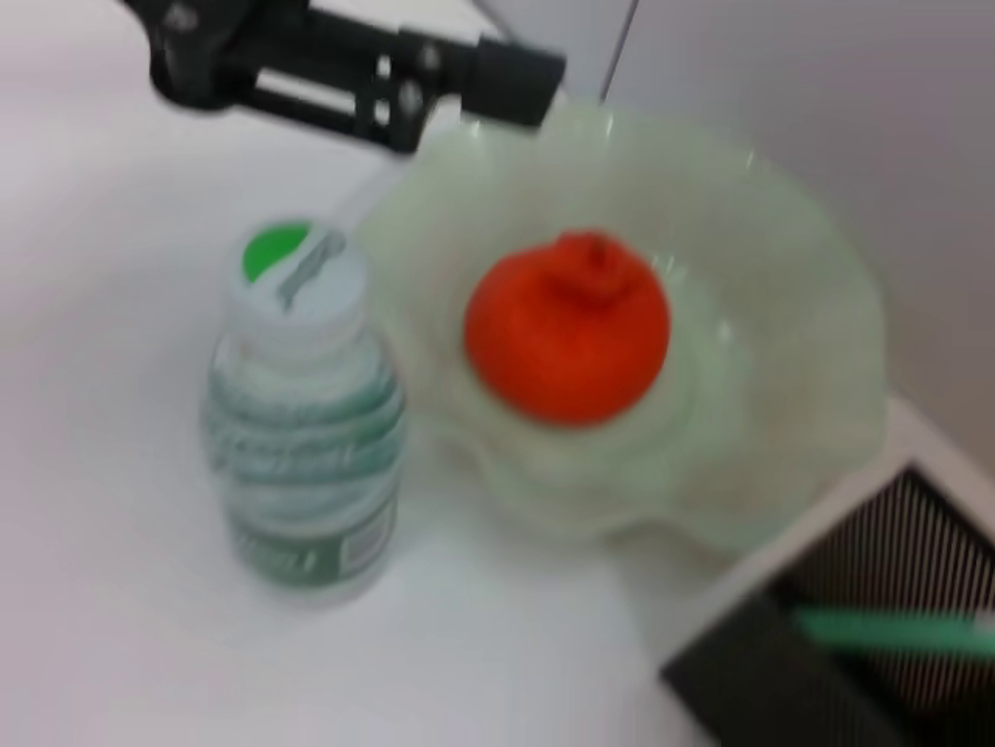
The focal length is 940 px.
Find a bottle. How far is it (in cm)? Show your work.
Pixel: (303, 452)
Opposite edges: (202, 411), (404, 399)
Size in the image = √((404 - 202)² + (411 - 399)²) = 202 px
Actual size ≈ 5.3 cm
Depth = focal length × actual size / size in the image = 940 × 5.3 / 202 = 24.7 cm
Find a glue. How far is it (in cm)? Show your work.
Pixel: (900, 631)
Opposite edges: (894, 651), (895, 610)
Size in the image = √((895 - 894)² + (651 - 610)²) = 41 px
Actual size ≈ 1.3 cm
Depth = focal length × actual size / size in the image = 940 × 1.3 / 41 = 29.8 cm
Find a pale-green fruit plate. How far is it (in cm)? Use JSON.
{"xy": [776, 279], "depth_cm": 42.2}
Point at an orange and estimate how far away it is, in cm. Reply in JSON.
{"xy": [569, 327], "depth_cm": 36.8}
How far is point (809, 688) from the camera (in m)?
0.27
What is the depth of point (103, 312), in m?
0.40
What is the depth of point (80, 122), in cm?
44.7
